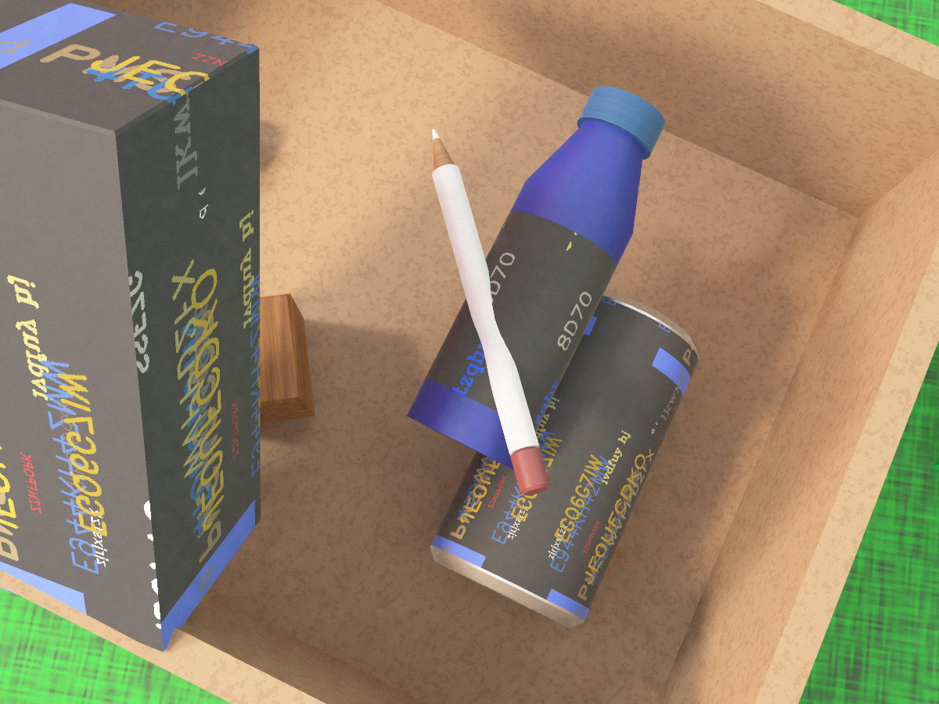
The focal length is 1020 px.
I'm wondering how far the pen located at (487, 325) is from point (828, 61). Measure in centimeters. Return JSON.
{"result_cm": 16.0}

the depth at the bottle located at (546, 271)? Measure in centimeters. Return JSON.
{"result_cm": 35.4}

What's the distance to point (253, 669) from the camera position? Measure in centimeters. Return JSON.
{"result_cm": 30.9}

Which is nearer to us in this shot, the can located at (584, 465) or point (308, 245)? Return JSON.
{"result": "can located at (584, 465)"}

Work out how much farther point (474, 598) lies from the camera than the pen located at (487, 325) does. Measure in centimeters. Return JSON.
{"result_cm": 7.6}

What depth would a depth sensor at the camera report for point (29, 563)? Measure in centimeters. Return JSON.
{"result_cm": 30.7}

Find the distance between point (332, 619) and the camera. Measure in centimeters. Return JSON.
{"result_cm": 42.6}

